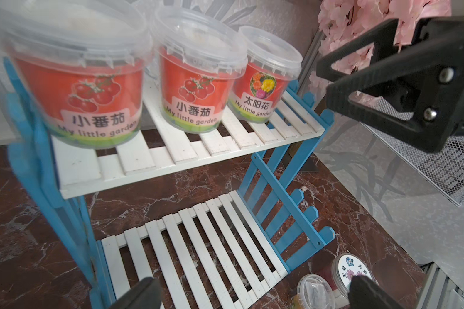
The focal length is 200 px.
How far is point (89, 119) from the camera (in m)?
0.112
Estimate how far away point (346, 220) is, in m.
0.592
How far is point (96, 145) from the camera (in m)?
0.126
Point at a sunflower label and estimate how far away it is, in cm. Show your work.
Pixel: (258, 88)
Edge pixels: (243, 117), (266, 73)
Size in pixels = √((266 - 243)² + (117 - 73)²) = 50 px
Physical size ≈ 4.8 cm
Distance = focal length · physical size / size in pixels = 200 · 4.8 / 50 = 19.2 cm
